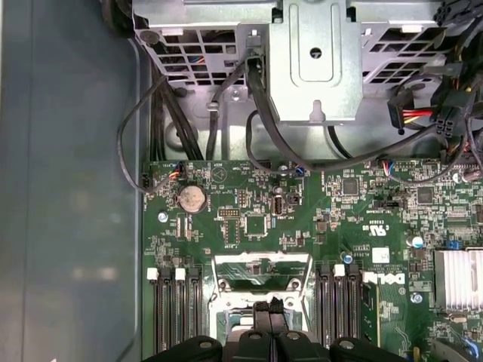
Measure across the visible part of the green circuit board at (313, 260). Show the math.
Physical span ≈ 22.4 cm
Opposite edges: (142, 260), (432, 261)
Span in pixels = sqrt((432 - 142)^2 + (261 - 260)^2) = 290 px
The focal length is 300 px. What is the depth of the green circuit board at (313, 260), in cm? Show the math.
Depth = focal length * physical span / span in pixels = 300 * 22.4 / 290 = 23.2 cm
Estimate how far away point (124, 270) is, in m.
0.206
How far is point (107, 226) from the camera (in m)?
0.184
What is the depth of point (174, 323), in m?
0.227
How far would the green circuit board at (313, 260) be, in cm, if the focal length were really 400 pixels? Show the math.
Depth = focal length * physical span / span in pixels = 400 * 22.4 / 290 = 30.9 cm
